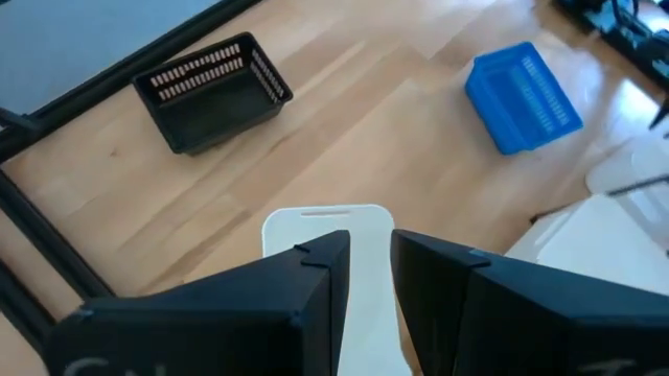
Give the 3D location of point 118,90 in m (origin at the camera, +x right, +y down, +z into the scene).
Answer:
(-0.282, -0.130, 0.431)

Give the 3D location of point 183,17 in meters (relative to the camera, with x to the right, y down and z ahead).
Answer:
(-0.215, -0.243, 0.468)

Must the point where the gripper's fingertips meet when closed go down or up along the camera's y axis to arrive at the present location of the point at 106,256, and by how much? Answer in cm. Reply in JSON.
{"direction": "down", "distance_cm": 5.4}

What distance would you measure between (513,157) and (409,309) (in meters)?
0.518

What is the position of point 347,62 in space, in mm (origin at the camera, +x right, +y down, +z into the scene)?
(15, -198, 517)

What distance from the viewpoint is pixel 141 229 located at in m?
0.390

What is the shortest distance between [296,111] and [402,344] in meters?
0.334

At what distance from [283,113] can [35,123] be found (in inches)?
11.31

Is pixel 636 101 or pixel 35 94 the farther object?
pixel 636 101

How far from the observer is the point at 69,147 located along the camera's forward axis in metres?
0.401

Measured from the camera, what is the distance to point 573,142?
1.829 ft

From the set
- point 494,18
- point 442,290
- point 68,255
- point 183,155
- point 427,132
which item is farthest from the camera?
point 494,18

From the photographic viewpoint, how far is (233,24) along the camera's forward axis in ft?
1.632

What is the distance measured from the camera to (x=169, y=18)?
46.4cm

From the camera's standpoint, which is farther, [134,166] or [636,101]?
[636,101]

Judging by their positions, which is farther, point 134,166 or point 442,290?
point 134,166

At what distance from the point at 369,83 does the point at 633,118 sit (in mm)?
490

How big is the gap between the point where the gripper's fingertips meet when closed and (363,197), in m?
0.347

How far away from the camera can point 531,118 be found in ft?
1.765

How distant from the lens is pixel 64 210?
0.381 metres

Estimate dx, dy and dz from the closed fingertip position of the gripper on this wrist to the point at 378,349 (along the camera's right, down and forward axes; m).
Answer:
(0.039, 0.169, 0.290)

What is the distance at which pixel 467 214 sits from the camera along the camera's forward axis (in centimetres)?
48.0

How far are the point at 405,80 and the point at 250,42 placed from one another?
0.779ft

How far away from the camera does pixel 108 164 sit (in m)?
0.404

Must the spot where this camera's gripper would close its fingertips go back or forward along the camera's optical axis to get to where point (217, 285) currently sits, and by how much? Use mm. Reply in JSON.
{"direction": "back", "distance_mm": 56}

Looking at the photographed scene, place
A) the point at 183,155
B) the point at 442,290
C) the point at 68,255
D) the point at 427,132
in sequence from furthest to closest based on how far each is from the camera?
the point at 427,132
the point at 183,155
the point at 68,255
the point at 442,290

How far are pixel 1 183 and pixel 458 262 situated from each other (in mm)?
487
